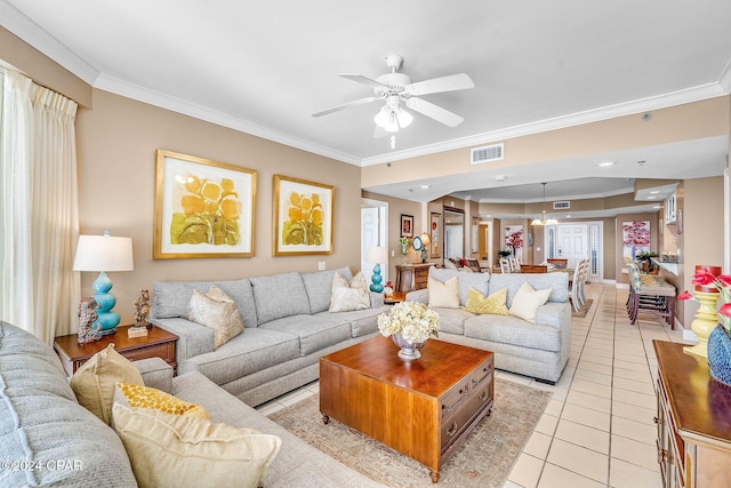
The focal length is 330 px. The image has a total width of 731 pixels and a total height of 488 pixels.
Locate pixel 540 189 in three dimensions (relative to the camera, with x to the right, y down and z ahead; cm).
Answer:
(434, -136, 808)

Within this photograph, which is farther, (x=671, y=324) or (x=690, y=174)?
(x=671, y=324)

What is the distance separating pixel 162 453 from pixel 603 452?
255 cm

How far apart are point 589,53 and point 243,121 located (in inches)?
128

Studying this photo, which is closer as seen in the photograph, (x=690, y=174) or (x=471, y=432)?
(x=471, y=432)

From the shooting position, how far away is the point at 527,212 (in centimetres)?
1045

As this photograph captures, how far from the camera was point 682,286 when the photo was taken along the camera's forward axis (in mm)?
4629

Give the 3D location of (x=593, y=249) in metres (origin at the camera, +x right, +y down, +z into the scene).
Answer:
(7.52, 0.19, 10.78)

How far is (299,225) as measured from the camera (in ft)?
14.1

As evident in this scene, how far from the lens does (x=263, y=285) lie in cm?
354

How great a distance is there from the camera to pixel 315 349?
3.06m

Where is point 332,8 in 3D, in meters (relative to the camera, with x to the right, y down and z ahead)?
(-0.19, -1.35, 1.87)

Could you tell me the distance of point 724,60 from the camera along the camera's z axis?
2.38 m

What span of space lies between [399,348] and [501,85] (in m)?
2.34

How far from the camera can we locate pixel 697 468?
3.12 ft

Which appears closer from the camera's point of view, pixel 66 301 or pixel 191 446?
pixel 191 446

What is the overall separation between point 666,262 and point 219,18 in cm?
705

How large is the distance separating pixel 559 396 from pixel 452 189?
3.52 m

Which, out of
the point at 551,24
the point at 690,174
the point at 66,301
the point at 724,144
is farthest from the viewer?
the point at 690,174

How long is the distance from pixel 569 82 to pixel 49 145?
4.02 m

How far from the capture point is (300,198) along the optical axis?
4.33m

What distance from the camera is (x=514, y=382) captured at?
315 cm

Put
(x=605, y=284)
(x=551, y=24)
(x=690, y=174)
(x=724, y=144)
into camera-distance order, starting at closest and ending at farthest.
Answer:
(x=551, y=24) → (x=724, y=144) → (x=690, y=174) → (x=605, y=284)
